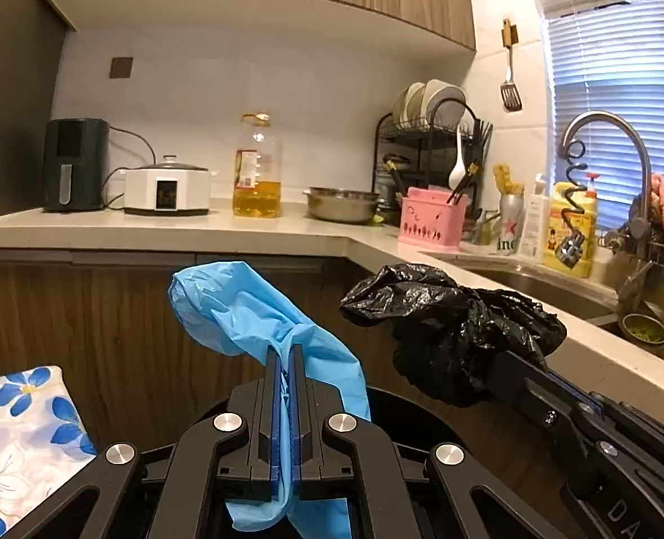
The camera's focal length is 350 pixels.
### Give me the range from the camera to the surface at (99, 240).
604 millimeters

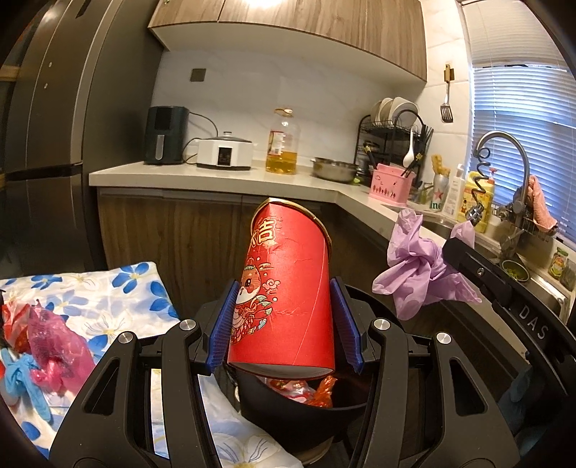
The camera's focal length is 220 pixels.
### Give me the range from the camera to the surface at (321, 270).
110 millimeters

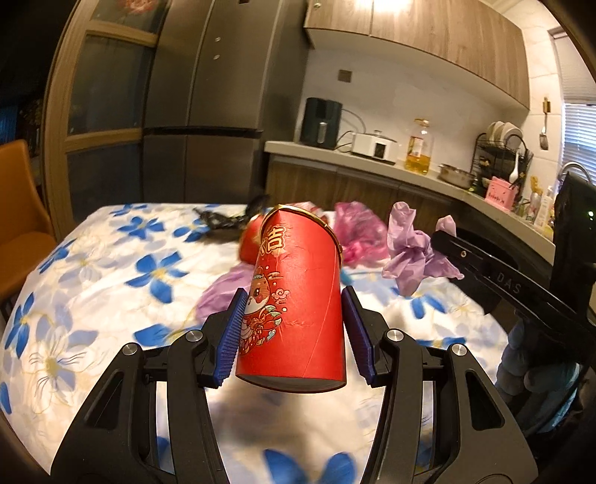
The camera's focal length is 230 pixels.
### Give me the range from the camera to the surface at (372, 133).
1339 millimeters

